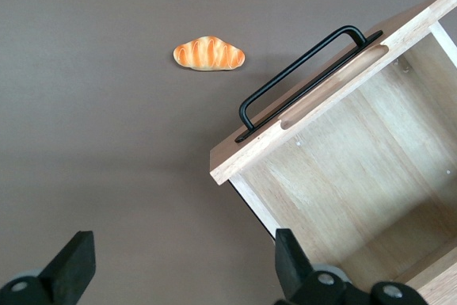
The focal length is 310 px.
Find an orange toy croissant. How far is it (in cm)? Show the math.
Pixel: (204, 54)
Opposite edges: (173, 53), (243, 53)
Span in the image = 243 - 173 = 70 px
True span ≈ 13.4 cm
Distance from the camera = focal length × true span / span in the image = 310 × 13.4 / 70 = 59.3 cm
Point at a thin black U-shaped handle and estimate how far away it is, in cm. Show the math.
Pixel: (360, 41)
Opposite edges: (243, 121), (359, 31)
Span in the image = √((359 - 243)² + (121 - 31)²) = 147 px
True span ≈ 16.6 cm
Distance from the camera = focal length × true span / span in the image = 310 × 16.6 / 147 = 35.0 cm
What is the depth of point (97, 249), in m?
0.63
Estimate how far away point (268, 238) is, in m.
0.62
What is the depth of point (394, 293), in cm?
9.2
